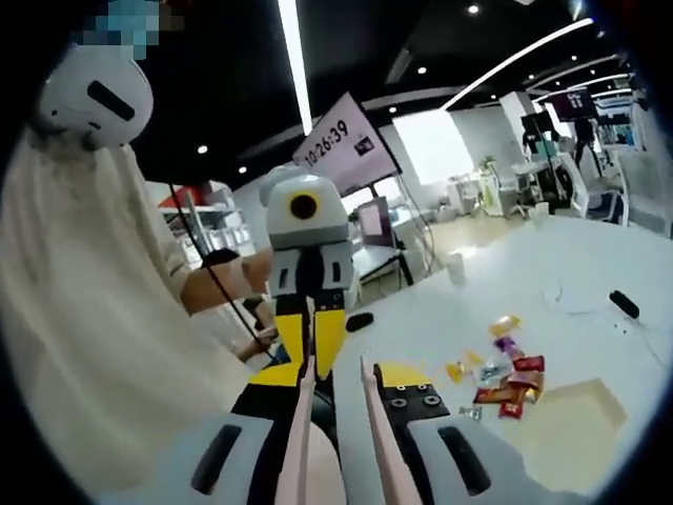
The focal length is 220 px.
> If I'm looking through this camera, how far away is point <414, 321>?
61 centimetres
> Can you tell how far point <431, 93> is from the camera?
333 centimetres
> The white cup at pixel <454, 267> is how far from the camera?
69 centimetres
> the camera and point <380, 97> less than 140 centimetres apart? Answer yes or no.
No
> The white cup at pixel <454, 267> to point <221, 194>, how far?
321 centimetres
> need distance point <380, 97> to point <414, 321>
407 centimetres
